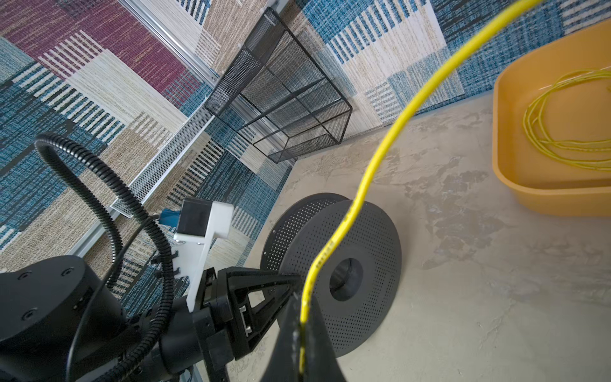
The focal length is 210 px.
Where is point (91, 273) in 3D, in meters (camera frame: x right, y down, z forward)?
(-0.154, 0.058, 0.157)

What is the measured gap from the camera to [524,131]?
0.322m

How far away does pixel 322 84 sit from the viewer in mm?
615

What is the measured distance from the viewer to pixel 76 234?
55.1cm

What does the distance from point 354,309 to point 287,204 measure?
19.15 inches

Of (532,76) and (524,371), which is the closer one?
(524,371)

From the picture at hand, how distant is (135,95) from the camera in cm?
64.9

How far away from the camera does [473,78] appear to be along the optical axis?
0.446 meters

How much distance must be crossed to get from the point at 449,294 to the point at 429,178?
19.7 cm

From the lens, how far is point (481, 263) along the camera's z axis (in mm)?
280

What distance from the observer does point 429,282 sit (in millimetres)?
309

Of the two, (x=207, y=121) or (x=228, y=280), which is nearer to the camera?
(x=228, y=280)

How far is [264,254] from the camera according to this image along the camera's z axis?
0.927ft

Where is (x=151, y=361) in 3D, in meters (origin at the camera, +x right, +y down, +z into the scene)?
(-0.120, 0.128, 0.170)

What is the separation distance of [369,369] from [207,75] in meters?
0.882

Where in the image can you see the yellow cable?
[363, 188]

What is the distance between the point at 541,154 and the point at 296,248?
358 mm

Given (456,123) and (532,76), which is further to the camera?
(456,123)
